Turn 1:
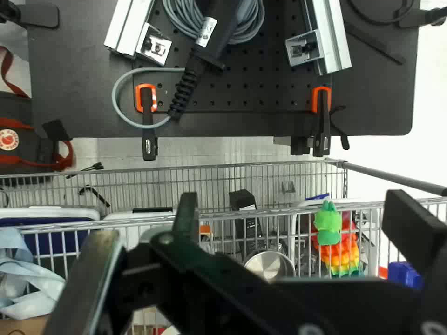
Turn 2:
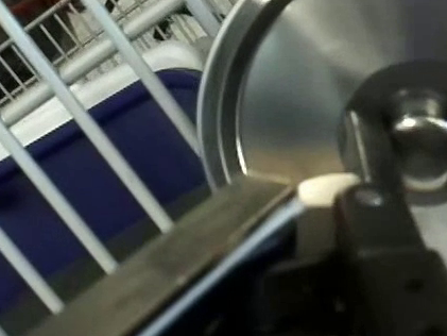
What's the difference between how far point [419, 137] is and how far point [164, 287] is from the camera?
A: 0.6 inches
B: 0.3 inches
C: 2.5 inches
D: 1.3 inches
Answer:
C
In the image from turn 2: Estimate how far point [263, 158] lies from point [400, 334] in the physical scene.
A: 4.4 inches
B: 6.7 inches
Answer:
A
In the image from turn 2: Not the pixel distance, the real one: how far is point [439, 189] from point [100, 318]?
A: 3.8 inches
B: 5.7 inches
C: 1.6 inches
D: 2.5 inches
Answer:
A
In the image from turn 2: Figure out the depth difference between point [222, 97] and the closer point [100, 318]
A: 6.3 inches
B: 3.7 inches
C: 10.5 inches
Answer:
B
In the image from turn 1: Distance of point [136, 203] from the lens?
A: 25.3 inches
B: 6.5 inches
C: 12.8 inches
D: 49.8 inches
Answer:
D
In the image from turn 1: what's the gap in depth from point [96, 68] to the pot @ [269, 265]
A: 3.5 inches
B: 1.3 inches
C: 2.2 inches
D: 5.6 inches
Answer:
A
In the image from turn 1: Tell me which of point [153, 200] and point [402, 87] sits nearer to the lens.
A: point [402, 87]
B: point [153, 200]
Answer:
A
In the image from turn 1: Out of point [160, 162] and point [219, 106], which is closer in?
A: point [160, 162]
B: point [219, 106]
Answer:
B
